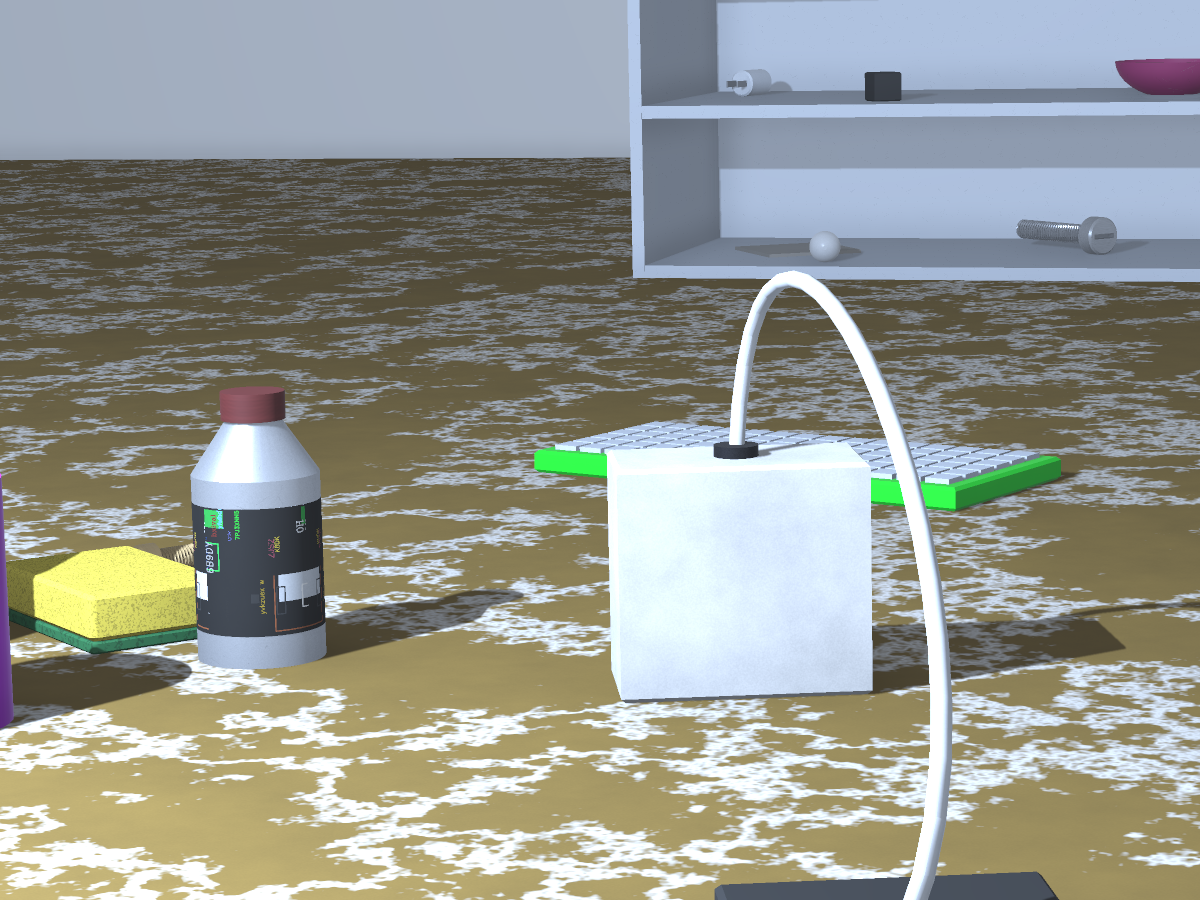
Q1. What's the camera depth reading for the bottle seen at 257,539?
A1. 1.43 meters

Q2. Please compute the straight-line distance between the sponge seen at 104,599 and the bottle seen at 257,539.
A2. 0.09 meters

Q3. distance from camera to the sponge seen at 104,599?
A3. 1.48 meters

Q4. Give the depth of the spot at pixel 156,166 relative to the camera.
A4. 5.11 meters

